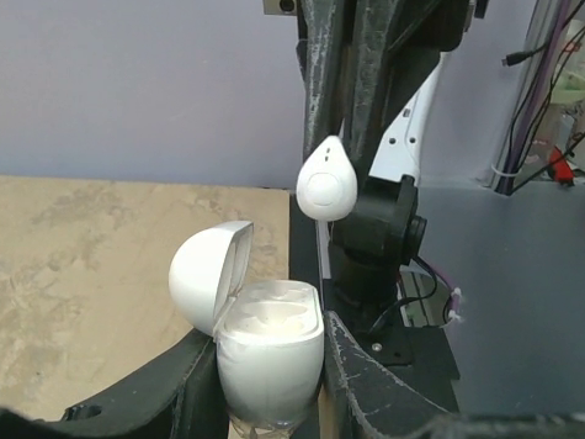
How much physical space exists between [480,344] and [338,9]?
436mm

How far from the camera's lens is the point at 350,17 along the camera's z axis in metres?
0.130

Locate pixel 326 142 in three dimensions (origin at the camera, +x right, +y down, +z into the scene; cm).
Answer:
(0.9, -2.0, 12.7)

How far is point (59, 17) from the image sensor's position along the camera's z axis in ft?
2.130

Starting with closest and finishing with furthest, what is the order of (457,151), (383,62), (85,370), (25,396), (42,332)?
(383,62), (25,396), (85,370), (42,332), (457,151)

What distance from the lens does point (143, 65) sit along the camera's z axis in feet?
2.239

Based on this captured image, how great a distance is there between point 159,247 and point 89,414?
54.5 centimetres

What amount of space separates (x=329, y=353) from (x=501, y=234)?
0.614 m

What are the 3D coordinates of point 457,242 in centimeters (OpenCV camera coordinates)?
(21.8, 3.0, 62.8)

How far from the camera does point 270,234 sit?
63.6cm

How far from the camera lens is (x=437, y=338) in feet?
1.580

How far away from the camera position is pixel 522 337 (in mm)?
492

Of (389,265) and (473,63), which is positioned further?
(473,63)

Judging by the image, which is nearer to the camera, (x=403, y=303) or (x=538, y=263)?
(x=403, y=303)

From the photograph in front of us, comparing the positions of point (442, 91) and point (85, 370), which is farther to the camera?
point (442, 91)

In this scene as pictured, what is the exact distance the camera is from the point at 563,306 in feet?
1.758

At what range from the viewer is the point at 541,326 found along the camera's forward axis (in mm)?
507

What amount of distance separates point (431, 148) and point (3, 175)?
0.649m

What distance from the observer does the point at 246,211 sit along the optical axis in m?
0.679

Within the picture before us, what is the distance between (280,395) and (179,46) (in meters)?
0.647

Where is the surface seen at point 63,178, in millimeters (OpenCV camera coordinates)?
(-365, -65, 772)

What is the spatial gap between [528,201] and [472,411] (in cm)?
42.8

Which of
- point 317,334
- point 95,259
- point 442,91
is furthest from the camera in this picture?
point 442,91
